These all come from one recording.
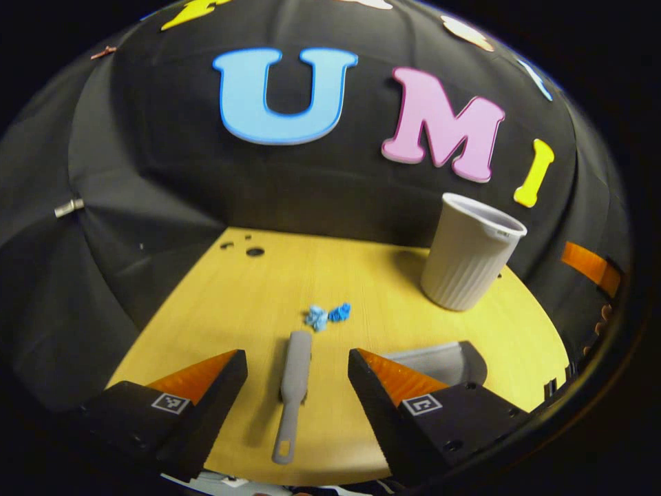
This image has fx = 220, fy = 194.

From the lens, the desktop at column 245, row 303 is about 409 mm away.
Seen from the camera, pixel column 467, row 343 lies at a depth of 356 mm.
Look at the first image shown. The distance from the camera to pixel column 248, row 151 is 486 mm.
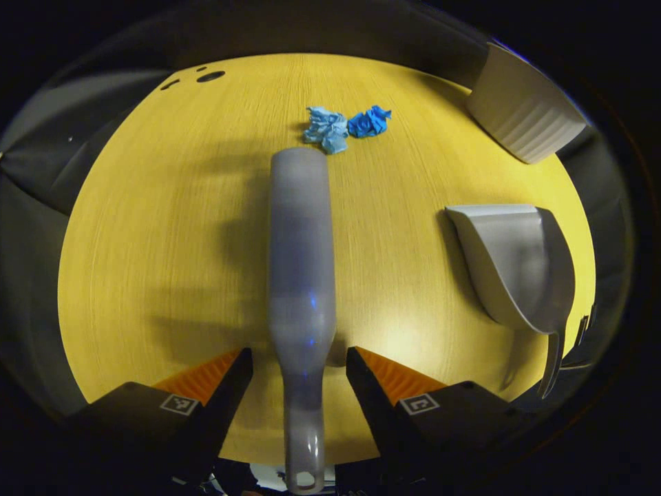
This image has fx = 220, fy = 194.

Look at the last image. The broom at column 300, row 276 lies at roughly 114 mm from the camera.
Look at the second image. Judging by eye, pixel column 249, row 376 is 119 mm from the camera.
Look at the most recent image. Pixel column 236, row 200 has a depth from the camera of 165 mm.
